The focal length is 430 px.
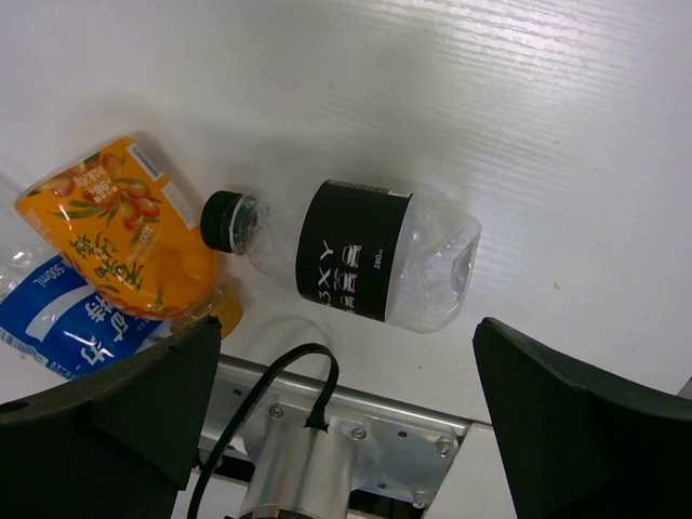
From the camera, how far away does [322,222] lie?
7.42 inches

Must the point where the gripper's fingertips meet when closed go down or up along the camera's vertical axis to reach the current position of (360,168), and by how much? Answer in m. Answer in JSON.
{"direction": "up", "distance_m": 0.073}

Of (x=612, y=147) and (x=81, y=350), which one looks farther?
(x=81, y=350)

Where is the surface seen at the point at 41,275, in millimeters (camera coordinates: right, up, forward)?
(-170, -6, 229)

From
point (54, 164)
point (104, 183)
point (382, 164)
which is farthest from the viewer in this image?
point (54, 164)

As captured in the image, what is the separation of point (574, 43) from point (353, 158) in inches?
4.45

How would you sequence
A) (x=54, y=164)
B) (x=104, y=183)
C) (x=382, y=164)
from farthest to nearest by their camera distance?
(x=54, y=164) → (x=382, y=164) → (x=104, y=183)

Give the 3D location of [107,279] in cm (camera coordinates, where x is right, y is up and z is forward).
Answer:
(-11.8, -0.7, 20.2)

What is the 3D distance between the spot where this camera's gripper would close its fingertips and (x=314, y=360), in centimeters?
14.6

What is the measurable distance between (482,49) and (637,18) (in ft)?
0.210

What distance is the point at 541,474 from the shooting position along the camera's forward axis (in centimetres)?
9.7

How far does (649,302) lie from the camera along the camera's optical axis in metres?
0.239

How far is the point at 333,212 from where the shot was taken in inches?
7.45

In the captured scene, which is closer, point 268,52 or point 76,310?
point 268,52

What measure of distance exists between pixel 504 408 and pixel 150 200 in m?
0.186

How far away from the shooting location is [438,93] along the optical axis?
203 millimetres

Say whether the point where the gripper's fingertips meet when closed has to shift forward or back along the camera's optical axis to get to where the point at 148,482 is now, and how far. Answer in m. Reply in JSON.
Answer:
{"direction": "back", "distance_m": 0.053}

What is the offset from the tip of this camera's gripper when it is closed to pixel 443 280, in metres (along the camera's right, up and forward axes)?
(0.042, 0.015, 0.039)

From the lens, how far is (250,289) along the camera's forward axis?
268mm

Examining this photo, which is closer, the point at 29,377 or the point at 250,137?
the point at 250,137

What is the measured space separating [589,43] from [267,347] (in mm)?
246

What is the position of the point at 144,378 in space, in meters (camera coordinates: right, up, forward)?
(-0.047, -0.025, 0.094)

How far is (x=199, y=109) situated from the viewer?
0.723 ft

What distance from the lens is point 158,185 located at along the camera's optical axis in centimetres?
21.5

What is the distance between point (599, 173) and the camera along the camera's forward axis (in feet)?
0.692

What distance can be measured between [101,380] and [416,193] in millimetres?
174

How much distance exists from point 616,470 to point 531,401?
3.3 cm
